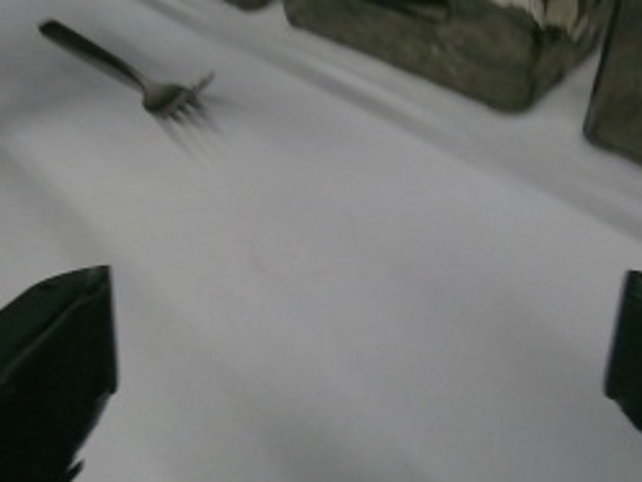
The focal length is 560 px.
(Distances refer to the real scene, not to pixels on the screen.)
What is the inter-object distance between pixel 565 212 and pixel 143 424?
156 millimetres

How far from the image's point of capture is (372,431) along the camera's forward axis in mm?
157

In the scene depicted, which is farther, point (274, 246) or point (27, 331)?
point (274, 246)

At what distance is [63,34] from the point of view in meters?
0.342

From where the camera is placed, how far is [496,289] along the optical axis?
0.180 meters

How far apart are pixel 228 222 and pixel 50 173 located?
0.101 m

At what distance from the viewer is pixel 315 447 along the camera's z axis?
0.513ft

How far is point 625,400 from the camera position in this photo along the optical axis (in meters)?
0.090

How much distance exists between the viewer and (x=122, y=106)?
0.284m

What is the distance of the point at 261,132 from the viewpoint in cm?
25.3

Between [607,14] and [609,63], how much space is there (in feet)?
0.200

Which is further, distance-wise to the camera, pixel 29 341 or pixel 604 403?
pixel 604 403

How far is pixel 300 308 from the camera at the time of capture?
18.8 cm

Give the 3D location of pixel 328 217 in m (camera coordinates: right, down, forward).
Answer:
(0.003, -0.009, 0.213)

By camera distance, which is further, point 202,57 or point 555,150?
point 202,57

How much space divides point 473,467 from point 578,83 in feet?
0.561

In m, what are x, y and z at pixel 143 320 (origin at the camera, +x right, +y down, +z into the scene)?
(-0.063, 0.028, 0.194)

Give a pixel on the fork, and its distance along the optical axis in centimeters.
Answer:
[130,76], 29.9 centimeters
